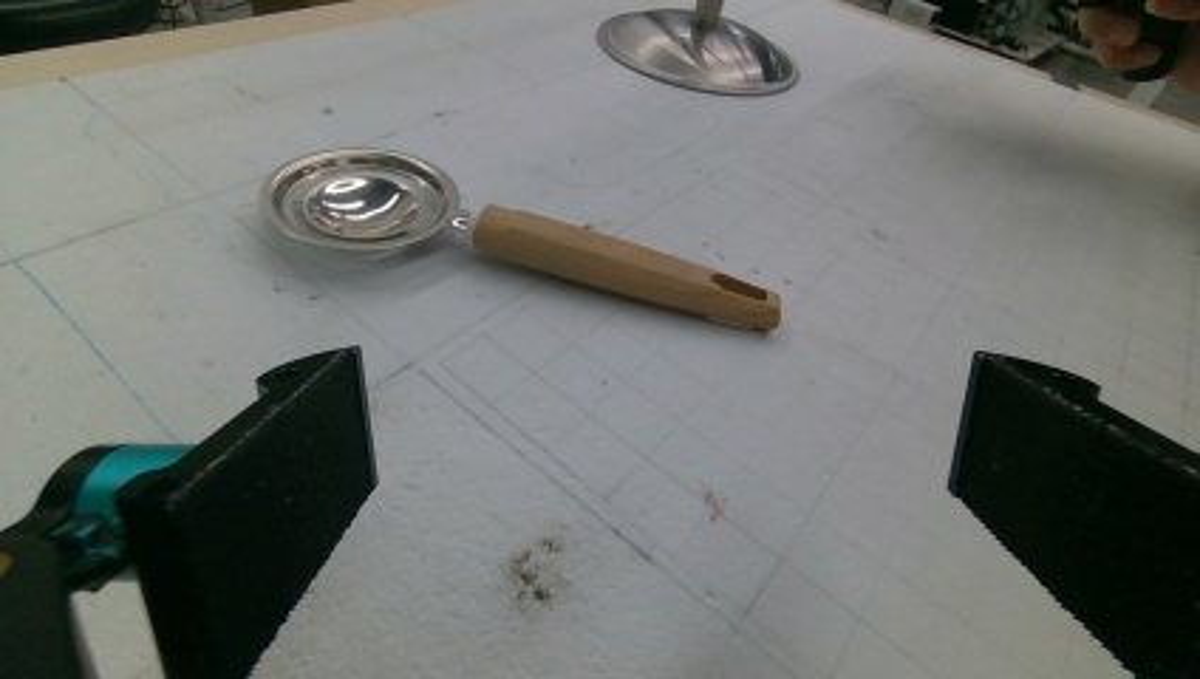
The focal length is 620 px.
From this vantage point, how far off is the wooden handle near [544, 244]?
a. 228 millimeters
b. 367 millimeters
a. 228 millimeters

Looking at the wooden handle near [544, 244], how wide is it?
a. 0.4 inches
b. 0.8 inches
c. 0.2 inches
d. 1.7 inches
b. 0.8 inches

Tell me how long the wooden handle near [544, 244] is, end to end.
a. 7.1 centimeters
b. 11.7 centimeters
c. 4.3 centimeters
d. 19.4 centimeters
b. 11.7 centimeters

